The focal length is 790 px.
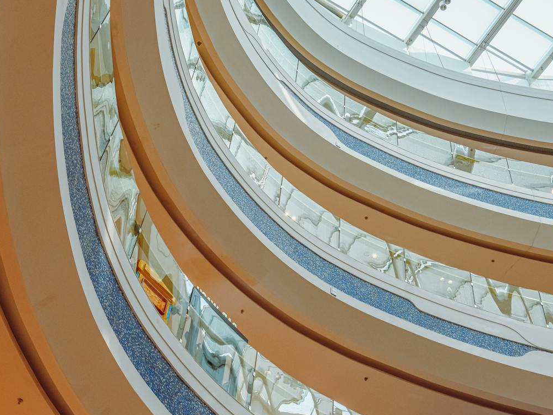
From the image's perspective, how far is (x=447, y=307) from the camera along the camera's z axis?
35.5 ft

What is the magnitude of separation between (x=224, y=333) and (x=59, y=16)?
4715mm

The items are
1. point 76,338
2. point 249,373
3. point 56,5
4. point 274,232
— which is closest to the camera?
point 56,5

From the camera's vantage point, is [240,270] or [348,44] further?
[348,44]

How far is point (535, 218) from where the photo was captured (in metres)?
11.7

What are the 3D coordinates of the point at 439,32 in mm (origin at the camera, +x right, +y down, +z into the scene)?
(3182, -3435, 15560)

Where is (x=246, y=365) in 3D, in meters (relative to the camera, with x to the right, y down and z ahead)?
(-0.32, 1.64, 8.32)

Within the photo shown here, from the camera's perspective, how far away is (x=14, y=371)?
513 cm

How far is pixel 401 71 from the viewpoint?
45.6ft

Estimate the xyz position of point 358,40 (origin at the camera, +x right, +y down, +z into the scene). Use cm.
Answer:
(146, -299, 1416)

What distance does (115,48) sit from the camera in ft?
22.7

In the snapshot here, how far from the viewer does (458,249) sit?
12.0 m

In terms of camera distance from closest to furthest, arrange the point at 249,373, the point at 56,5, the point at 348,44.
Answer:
the point at 56,5, the point at 249,373, the point at 348,44

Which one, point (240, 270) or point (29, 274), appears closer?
point (29, 274)

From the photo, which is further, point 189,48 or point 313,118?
point 313,118

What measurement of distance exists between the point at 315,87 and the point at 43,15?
872cm

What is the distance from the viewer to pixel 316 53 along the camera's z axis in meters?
13.2

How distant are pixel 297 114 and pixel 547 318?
4540 mm

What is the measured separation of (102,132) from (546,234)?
7.79 m

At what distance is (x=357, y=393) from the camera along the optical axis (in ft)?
33.7

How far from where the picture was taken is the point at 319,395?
9071 millimetres

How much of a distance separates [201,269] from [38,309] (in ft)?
13.3

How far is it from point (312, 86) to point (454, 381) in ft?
16.8
